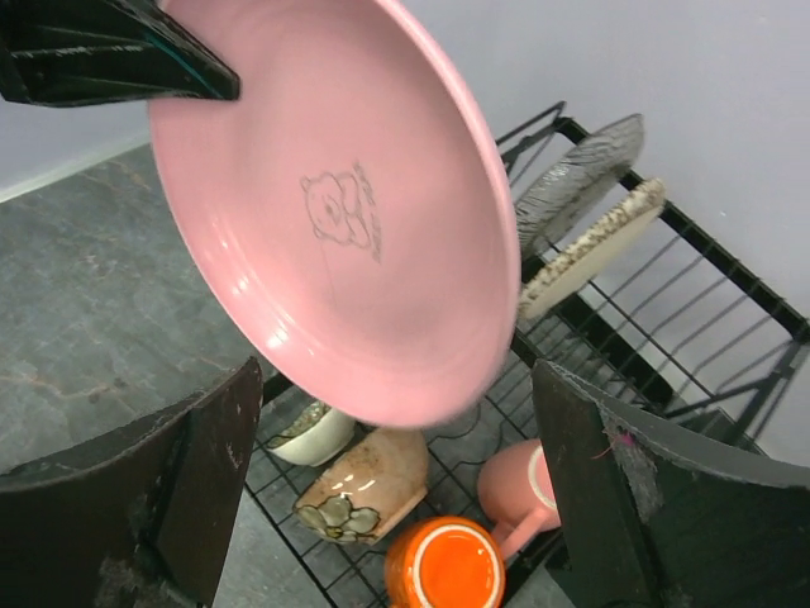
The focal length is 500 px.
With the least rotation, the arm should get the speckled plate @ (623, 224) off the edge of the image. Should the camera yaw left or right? left
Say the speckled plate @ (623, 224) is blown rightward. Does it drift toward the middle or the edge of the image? the edge
